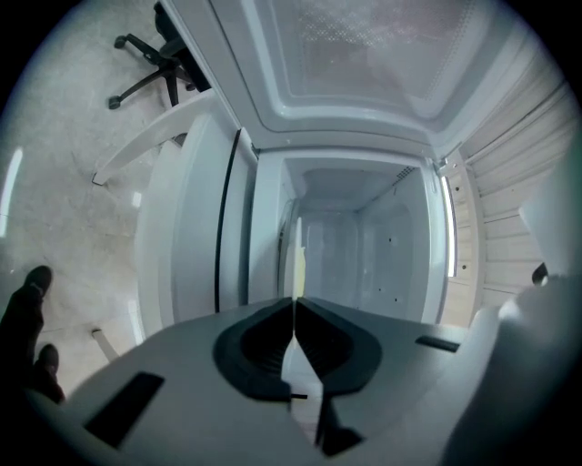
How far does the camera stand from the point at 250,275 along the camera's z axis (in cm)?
13.3

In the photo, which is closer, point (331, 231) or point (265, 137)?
point (265, 137)

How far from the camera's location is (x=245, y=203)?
14.7 cm

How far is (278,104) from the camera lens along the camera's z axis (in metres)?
0.085

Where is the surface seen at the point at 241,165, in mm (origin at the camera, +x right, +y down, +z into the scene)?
(-55, -70, 135)

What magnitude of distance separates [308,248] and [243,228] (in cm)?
25.0

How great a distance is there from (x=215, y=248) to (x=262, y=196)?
6.9cm

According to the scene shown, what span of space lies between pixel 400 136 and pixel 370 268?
26.3 centimetres

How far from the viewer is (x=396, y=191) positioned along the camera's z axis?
0.172 m

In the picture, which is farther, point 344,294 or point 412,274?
point 344,294

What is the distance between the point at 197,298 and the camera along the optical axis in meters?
0.089

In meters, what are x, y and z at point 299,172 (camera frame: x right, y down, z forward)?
(0.010, -0.076, 0.172)

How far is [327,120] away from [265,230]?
11.8 cm

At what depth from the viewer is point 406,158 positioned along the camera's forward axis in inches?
4.76

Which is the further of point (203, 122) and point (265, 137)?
point (265, 137)

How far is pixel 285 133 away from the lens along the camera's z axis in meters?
0.114

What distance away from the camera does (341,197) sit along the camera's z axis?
0.281 meters
